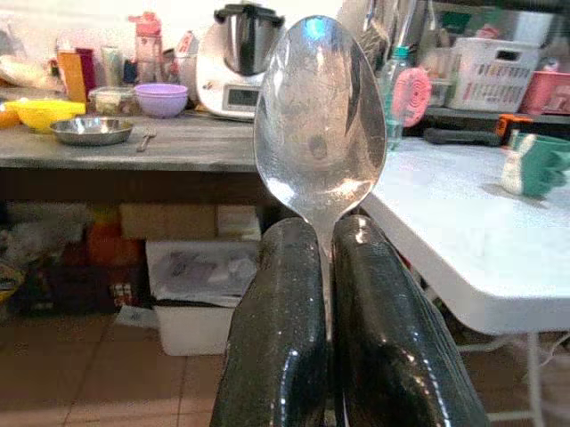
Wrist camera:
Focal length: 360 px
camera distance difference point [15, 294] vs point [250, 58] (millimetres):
164
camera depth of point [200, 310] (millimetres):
1020
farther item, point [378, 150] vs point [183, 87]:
point [183, 87]
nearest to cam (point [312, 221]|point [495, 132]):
point [312, 221]
